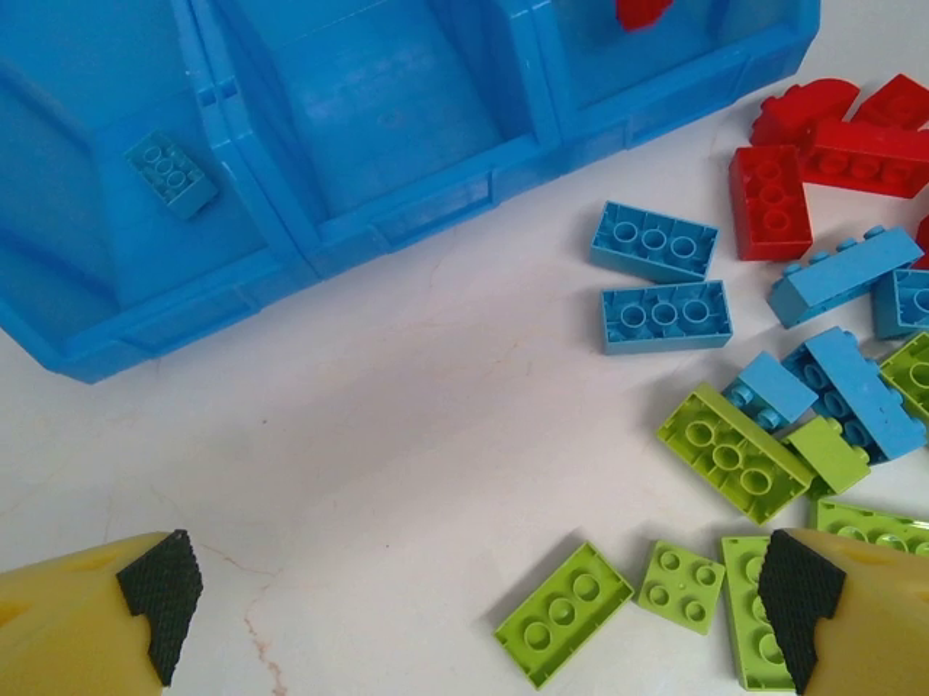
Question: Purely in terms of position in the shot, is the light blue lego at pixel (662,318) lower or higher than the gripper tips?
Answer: The light blue lego at pixel (662,318) is higher in the shot.

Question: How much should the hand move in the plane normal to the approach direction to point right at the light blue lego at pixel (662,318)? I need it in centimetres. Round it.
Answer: In the tool frame, pointing the fingers straight at the light blue lego at pixel (662,318) calls for a shift of 10 centimetres to the right and 5 centimetres down.

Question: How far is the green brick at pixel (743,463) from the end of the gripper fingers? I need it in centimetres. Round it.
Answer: That's about 22 centimetres.

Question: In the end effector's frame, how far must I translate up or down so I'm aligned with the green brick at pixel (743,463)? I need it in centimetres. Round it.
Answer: For the arm to point straight at the green brick at pixel (743,463), its up/down shift in the gripper's frame is 10 centimetres down.

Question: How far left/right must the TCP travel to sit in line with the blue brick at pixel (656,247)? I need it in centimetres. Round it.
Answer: About 11 centimetres to the right, I think.

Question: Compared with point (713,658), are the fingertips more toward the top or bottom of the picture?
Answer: The fingertips are nearer the top of the picture than point (713,658).

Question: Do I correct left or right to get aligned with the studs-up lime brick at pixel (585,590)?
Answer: That's right.

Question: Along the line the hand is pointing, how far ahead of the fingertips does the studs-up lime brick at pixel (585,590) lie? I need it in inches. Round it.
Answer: About 5 inches along the axis.

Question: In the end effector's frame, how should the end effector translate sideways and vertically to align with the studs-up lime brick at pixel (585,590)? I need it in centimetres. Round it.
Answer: It's 6 centimetres to the right and 15 centimetres down.

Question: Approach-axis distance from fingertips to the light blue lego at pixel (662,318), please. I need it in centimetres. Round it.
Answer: 22 centimetres more.

